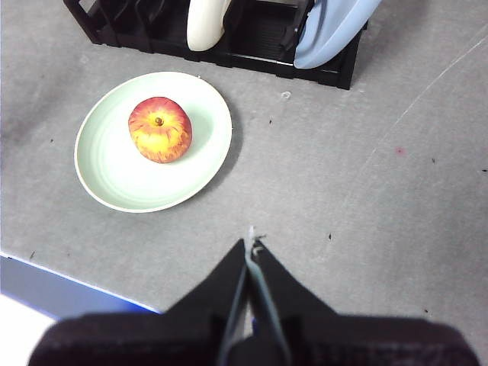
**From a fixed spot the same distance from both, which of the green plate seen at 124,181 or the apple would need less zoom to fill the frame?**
the green plate

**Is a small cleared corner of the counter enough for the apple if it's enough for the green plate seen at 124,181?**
yes

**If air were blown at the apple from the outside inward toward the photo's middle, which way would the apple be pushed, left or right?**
right

